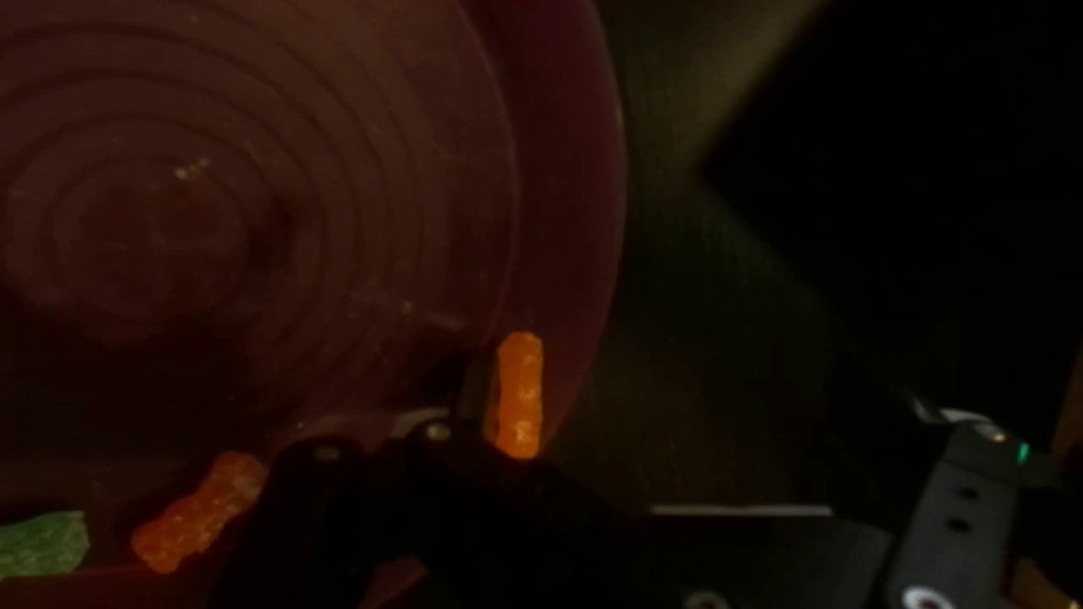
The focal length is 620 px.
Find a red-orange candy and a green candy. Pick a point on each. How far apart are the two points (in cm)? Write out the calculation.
Red-orange candy: pixel (199, 511), depth ≈ 13.0 cm
Green candy: pixel (42, 544), depth ≈ 12.0 cm
Offset in the image plane ≈ 2.5 cm
Depth offset = 13.0 - 12.0 = 1.0 cm
Total distance = √(offset in the image plane² + depth offset²) = √(2.5² + 1.0²) = 2.7 cm
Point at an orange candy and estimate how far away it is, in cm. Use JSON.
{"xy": [519, 397], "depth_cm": 14.5}
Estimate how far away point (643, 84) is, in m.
0.159
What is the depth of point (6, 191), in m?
0.103
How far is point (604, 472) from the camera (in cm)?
20.1
